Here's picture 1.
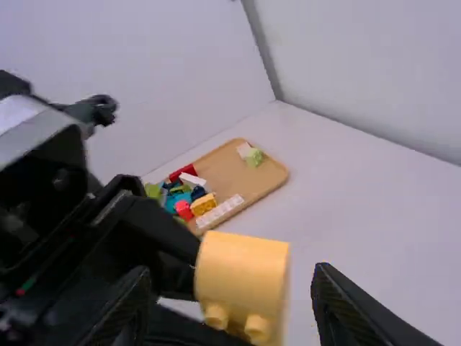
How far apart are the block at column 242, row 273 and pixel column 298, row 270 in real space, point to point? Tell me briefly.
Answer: That's roughly 309 millimetres.
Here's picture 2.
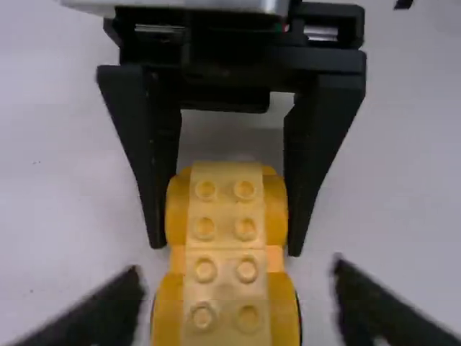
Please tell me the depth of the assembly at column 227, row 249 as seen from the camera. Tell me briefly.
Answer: Its depth is about 106 millimetres.
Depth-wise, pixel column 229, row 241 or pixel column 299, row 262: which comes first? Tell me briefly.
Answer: I'd say pixel column 229, row 241.
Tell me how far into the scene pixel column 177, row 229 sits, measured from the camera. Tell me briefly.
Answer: Depth: 116 millimetres.
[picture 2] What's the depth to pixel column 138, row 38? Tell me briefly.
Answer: Close to 110 millimetres.
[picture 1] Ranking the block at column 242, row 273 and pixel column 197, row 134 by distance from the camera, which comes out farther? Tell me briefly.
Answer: Pixel column 197, row 134 is the farther one.
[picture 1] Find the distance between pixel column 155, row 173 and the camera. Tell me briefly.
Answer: Roughly 806 millimetres.
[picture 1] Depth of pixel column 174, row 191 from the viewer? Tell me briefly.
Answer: I'd say 621 millimetres.
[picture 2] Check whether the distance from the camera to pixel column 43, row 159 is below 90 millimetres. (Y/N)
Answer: N
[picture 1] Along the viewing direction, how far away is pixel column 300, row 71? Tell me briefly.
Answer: Pixel column 300, row 71 sits about 717 millimetres away.
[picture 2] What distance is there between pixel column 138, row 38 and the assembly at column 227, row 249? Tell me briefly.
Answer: Looks like 89 millimetres.
